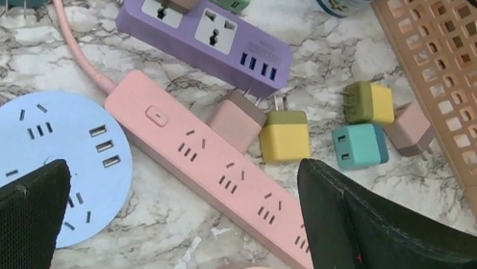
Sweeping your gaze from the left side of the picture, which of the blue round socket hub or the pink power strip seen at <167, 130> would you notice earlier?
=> the blue round socket hub
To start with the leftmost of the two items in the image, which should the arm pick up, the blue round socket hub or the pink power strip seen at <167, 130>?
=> the blue round socket hub
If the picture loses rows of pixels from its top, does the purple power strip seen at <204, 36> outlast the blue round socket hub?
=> no
